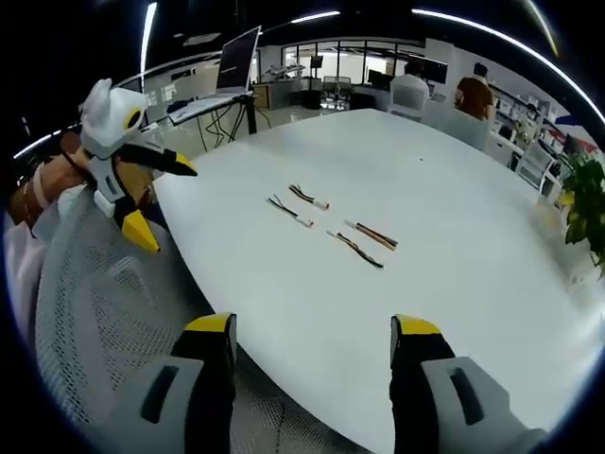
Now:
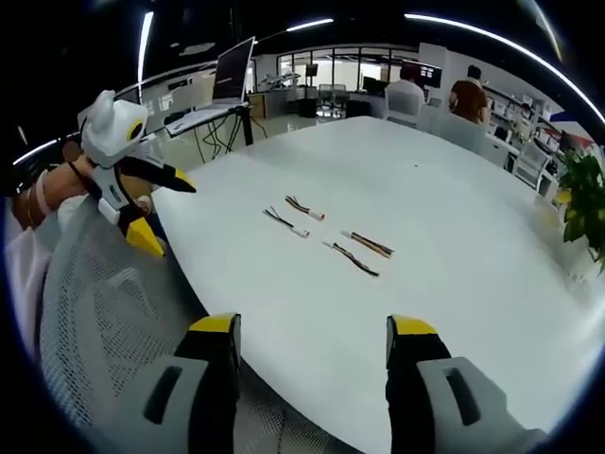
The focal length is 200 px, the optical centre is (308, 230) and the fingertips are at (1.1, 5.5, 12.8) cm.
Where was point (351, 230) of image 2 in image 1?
[356, 220]
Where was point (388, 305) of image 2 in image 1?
[391, 299]
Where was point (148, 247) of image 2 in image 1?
[143, 241]
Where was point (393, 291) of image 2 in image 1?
[397, 284]
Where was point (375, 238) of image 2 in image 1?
[379, 230]
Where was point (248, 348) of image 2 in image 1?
[249, 338]
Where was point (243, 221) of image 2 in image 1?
[245, 210]
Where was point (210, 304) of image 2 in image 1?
[211, 292]
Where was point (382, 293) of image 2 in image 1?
[385, 286]
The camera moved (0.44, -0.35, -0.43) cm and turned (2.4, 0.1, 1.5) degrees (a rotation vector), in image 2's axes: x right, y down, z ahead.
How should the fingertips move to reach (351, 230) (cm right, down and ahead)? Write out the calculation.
Match in image 1: (356, 220)
Lens distortion: small
With the camera's turn undone = (356, 220) rotated by (-2.4, -0.1, -1.5) degrees = (355, 227)
Disparity in x = 355 - 351 = 4 px, too small to triangulate
Estimated depth ≈ 30.8 cm
Right of the camera = (x - centre x) × depth / focal length = (351 - 308) × 30.8 / 200 = 6.6 cm
Down from the camera = (y - centre y) × depth / focal length = (230 - 230) × 30.8 / 200 = 0.0 cm
From the fingertips = (right, down, depth) - fingertips = (6.6, 0.0, 30.8) - (1.1, 5.5, 12.8) = (5.5, -5.5, 18.0) cm
Between the fingers? no
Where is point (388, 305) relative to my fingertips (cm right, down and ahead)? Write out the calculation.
Match in image 1: (391, 299)
Lens distortion: too large to triangulate
Estimated depth ≈ 21.1 cm
Right of the camera ≈ 9.5 cm
Down from the camera ≈ 8.9 cm
From the fingertips = (right, down, depth) - fingertips = (9.5, 8.9, 21.1) - (1.1, 5.5, 12.8) = (8.4, 3.4, 8.3) cm
Between the fingers? no
